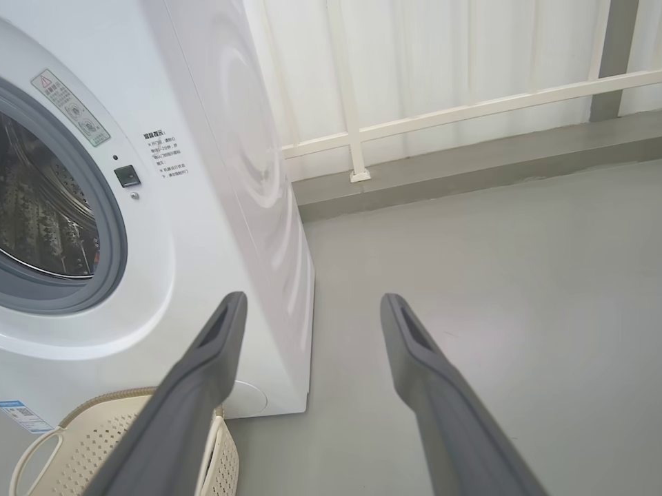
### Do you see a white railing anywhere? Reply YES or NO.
YES

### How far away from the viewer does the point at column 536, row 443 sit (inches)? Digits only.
19.2

